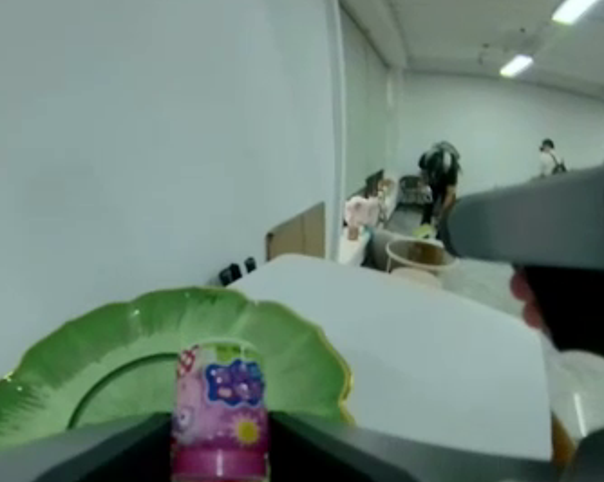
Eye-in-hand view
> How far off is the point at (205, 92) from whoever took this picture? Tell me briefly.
It's roughly 645 mm from the lens.
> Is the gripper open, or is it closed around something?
It is closed around something.
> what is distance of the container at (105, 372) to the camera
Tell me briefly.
Estimated at 126 mm.
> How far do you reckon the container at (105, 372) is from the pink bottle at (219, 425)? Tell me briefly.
109 mm or so.
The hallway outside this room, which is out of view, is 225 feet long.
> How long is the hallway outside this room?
The hallway is 225 feet long.
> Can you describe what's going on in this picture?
A gripper is holding a small pink bottle with cartoon artwork next to a green plate with a scalloped, gold-coloured edge. A white tabletop stretches out beside a plain pale wall. Further back, one person is bending over and another stands near the far wall of a room with ceiling lights.
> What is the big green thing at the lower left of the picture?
It is a green plate with a scalloped edge.
